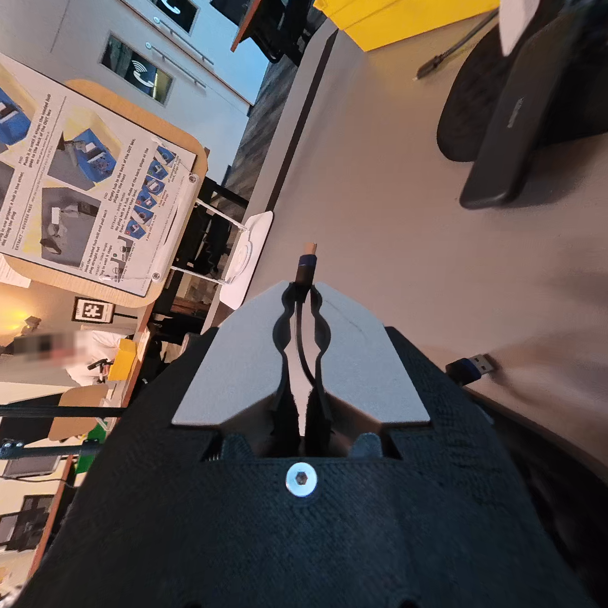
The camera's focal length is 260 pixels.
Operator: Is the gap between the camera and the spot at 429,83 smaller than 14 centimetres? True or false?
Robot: false
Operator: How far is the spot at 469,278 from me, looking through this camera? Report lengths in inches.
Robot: 7.6 inches
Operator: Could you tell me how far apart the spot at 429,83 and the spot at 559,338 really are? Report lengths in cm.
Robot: 30.5 centimetres
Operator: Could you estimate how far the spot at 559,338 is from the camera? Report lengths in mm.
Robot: 145 millimetres
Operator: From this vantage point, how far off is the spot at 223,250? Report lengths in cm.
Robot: 219.5 centimetres
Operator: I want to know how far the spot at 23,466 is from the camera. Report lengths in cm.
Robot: 209.5 centimetres
